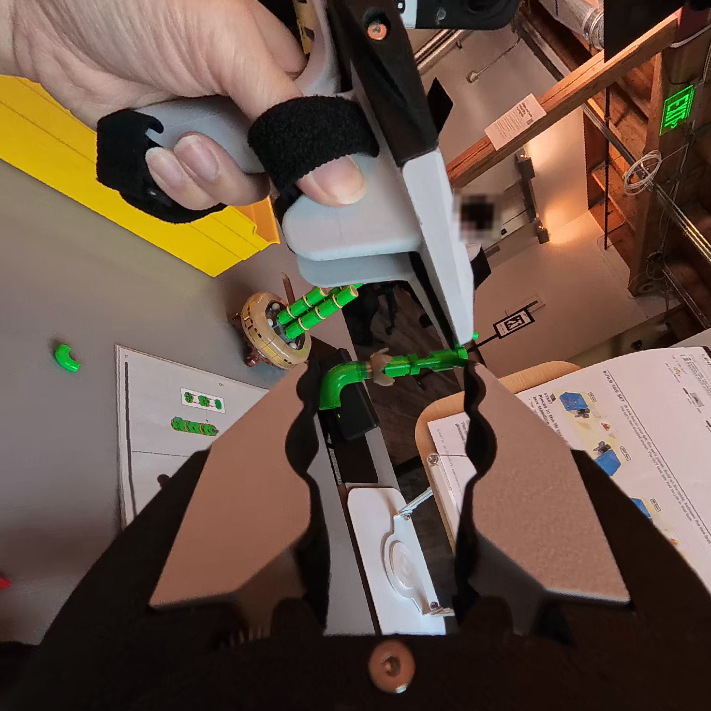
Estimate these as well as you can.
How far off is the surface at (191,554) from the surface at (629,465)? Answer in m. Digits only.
0.474
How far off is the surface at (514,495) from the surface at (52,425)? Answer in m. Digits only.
0.317
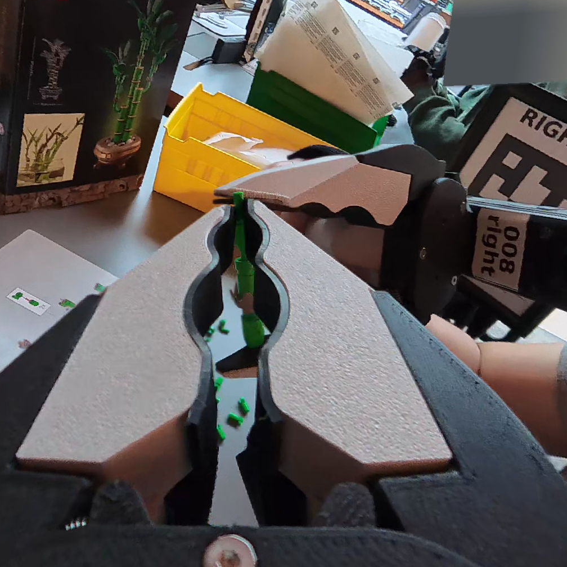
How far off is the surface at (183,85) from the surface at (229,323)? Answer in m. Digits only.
0.616
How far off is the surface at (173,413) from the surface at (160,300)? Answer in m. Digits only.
0.029
